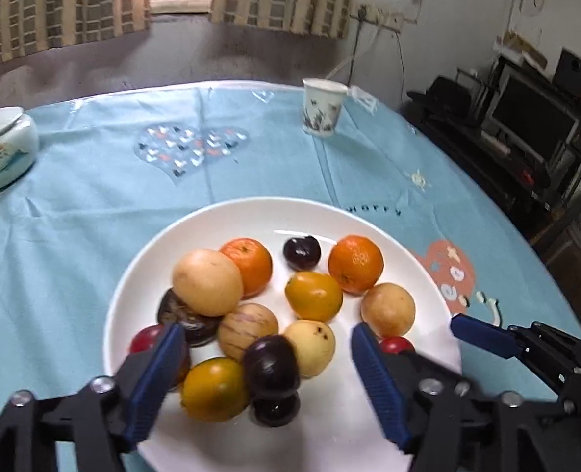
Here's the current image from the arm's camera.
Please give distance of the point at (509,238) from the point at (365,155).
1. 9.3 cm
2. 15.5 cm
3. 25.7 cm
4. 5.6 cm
3
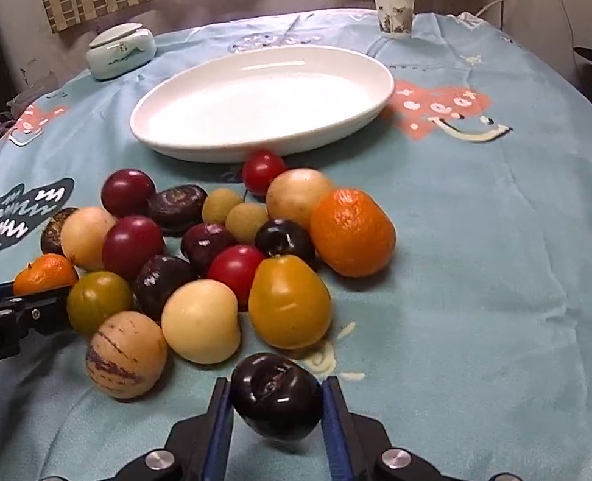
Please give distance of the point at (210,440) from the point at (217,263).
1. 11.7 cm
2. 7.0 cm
1
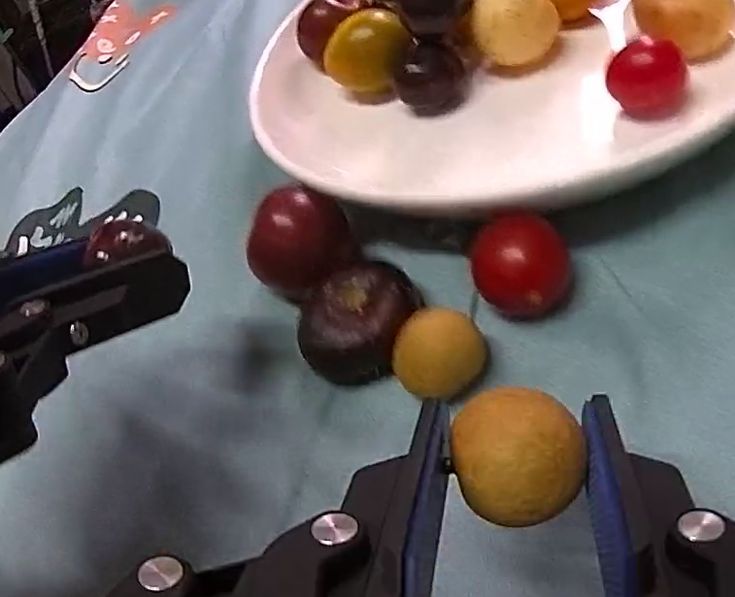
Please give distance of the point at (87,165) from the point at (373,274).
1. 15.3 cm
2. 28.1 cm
2
